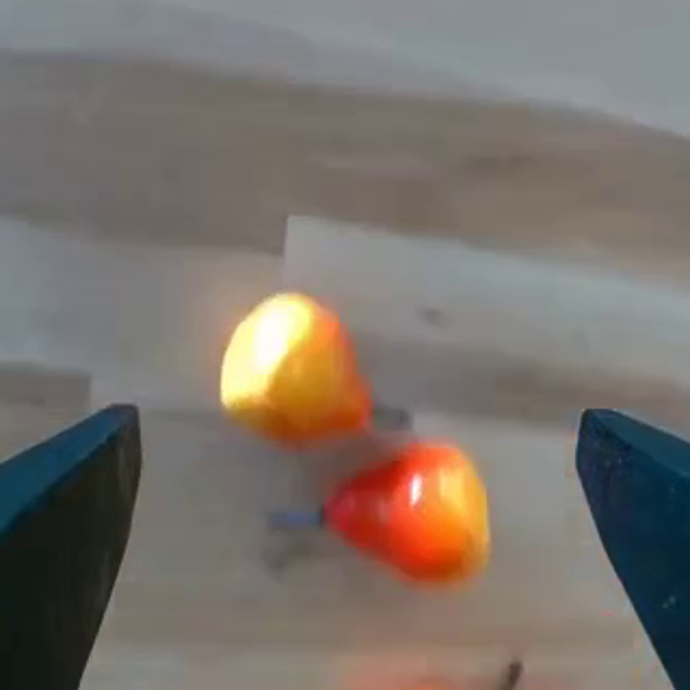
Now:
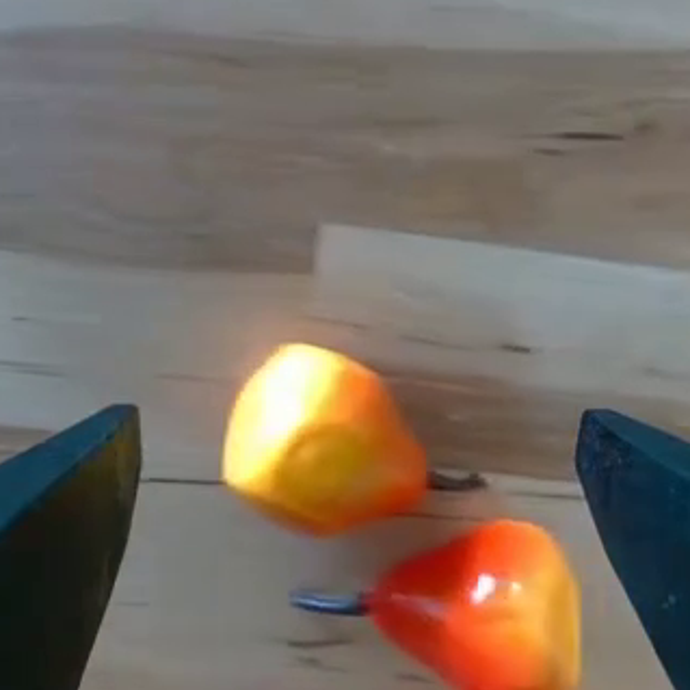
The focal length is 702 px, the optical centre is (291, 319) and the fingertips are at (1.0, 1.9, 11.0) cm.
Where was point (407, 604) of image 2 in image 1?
[361, 509]
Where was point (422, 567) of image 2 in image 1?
[371, 483]
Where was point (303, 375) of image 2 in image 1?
[286, 322]
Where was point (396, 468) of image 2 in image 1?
[353, 397]
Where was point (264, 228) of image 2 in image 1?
[242, 217]
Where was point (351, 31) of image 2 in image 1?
[312, 74]
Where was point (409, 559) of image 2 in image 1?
[361, 476]
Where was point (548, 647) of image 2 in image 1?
[464, 535]
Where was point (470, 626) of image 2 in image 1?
[407, 524]
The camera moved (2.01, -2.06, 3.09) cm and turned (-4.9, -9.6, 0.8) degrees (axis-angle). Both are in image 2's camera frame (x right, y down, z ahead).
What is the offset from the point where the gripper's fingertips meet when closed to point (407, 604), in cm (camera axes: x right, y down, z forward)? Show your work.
Match in image 1: (361, 509)
Lens distortion: small
Corrected for the turn = (361, 509) rotated by (4.9, 9.6, -0.8) degrees = (483, 449)
Parallax in y = 449 - 604 = -155 px
Pixels from centre = 449 - 319 = 130 px
Depth = (focal length · move down - pixels from centre · move ahead) / parallax = (702 · (-2.06) - 130 · 3.09) / (-155) = (-1446.12 - 401.7) / (-155) = -1847.82 / (-155) = 11.9 cm
Right of the camera = (x - centre x) · depth / focal length = (407 - 291) · 11.9 / 702 = 2.0 cm
Down from the camera = (y - centre y) · depth / focal length = (604 - 319) · 11.9 / 702 = 4.8 cm
From the fingertips = (right, down, depth) - fingertips = (2.0, 4.8, 11.9) - (1.0, 1.9, 11.0) = (1.0, 2.9, 0.9) cm
Between the fingers? no
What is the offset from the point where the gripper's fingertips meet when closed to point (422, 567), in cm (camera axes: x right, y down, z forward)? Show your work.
Match in image 1: (371, 483)
Lens distortion: small
Corrected for the turn = (371, 483) rotated by (4.9, 9.6, -0.8) degrees = (493, 423)
Parallax in y = 423 - 567 = -144 px
Pixels from centre = 423 - 319 = 104 px
Depth = (focal length · move down - pixels from centre · move ahead) / parallax = (702 · (-2.06) - 104 · 3.09) / (-144) = (-1446.12 - 321.36) / (-144) = -1767.48 / (-144) = 12.3 cm
Right of the camera = (x - centre x) · depth / focal length = (422 - 291) · 12.3 / 702 = 2.3 cm
Down from the camera = (y - centre y) · depth / focal length = (567 - 319) · 12.3 / 702 = 4.3 cm
From the fingertips = (right, down, depth) - fingertips = (2.3, 4.3, 12.3) - (1.0, 1.9, 11.0) = (1.3, 2.4, 1.3) cm
Between the fingers? no
